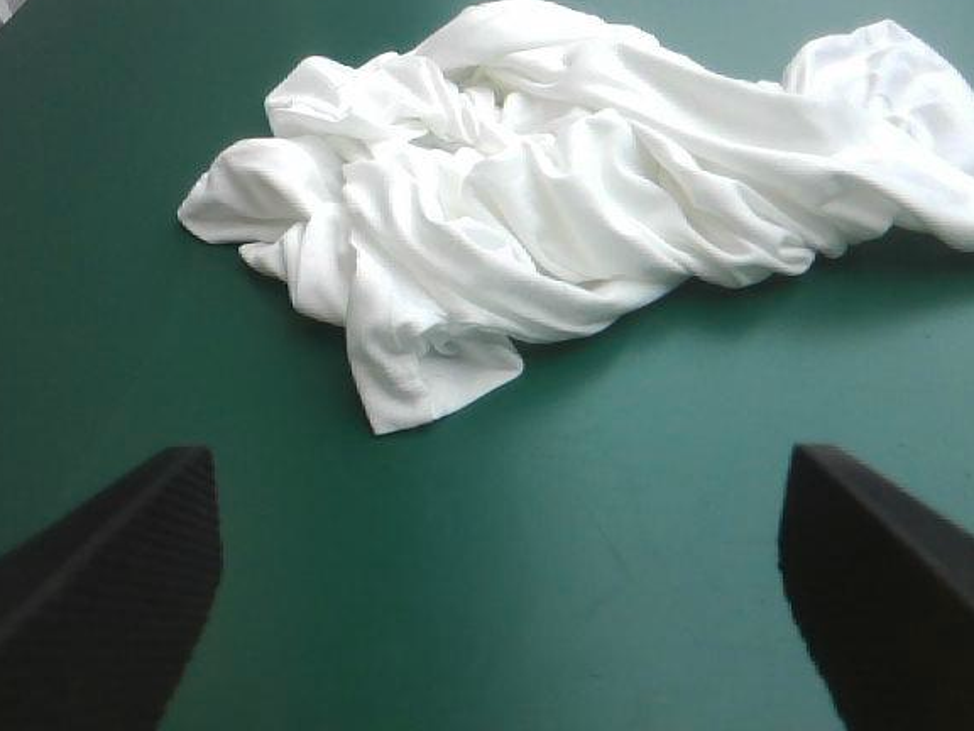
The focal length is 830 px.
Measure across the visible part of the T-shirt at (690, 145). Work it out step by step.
Actual size ~ 35.4 cm
Edge pixels: (256, 270), (955, 70)
Size in the image = sqrt((955 - 256)**2 + (270 - 70)**2) = 727 px
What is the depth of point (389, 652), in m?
0.231
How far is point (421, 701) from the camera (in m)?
0.221
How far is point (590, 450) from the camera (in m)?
0.279
